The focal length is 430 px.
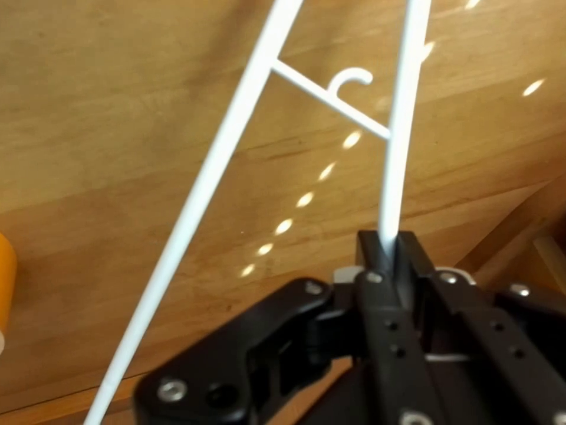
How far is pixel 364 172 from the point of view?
0.258 metres

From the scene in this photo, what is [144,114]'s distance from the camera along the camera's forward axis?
0.193m

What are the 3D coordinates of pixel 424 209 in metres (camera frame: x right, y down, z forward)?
(0.102, -0.002, 0.307)

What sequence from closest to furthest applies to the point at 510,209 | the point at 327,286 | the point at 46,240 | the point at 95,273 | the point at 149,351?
the point at 327,286 → the point at 46,240 → the point at 95,273 → the point at 510,209 → the point at 149,351

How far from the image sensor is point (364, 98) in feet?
0.693

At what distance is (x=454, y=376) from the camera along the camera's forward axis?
0.290ft

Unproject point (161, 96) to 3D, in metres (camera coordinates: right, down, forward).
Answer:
(-0.051, -0.049, 0.187)

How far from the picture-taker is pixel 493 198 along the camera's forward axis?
315 mm

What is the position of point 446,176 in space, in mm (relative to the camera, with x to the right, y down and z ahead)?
(108, -24, 280)

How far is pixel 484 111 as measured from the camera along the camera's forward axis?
237 mm

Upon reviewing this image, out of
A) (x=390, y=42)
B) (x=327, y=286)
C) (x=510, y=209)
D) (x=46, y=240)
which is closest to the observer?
(x=327, y=286)

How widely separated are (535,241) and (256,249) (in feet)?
0.756

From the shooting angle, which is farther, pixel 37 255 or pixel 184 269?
pixel 184 269

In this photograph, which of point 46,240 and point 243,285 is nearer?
point 46,240

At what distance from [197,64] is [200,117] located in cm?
2.8

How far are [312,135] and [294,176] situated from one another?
31 mm

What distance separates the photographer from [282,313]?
10.8 centimetres

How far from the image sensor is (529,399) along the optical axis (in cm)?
7.1

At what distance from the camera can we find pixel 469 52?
201mm

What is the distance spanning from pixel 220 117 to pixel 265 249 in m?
0.127

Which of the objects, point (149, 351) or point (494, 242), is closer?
point (494, 242)

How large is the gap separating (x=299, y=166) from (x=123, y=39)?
110 millimetres

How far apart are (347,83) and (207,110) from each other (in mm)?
66
